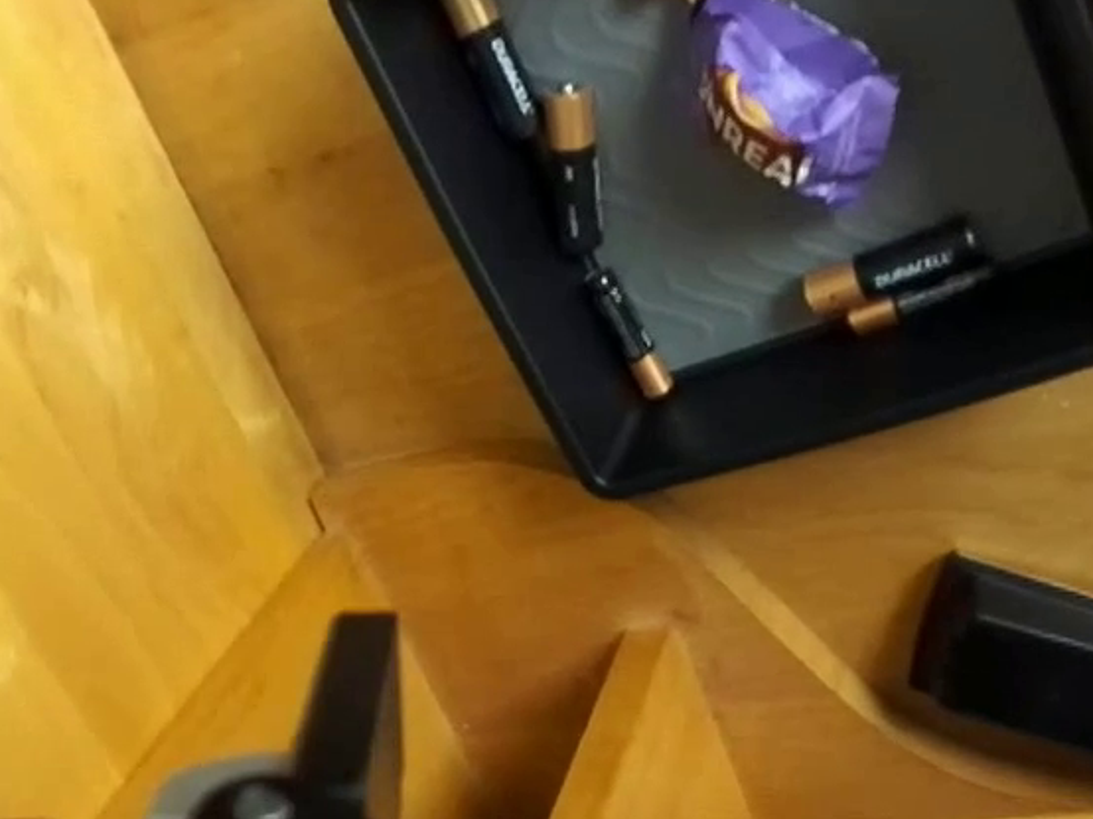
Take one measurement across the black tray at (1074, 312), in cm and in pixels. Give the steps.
True span ≈ 16.9 cm
Edges: (437, 214), (1082, 1)
Apparent span = √((1082 − 437)² + (214 − 1)²) = 679 px
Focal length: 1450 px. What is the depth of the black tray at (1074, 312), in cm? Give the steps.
Depth = focal length × true span / apparent span = 1450 × 16.9 / 679 = 36.1 cm
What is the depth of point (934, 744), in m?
0.487
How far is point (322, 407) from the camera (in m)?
0.512
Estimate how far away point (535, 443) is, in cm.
48.9
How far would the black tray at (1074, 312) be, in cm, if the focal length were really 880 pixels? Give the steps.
Depth = focal length × true span / apparent span = 880 × 16.9 / 679 = 21.9 cm
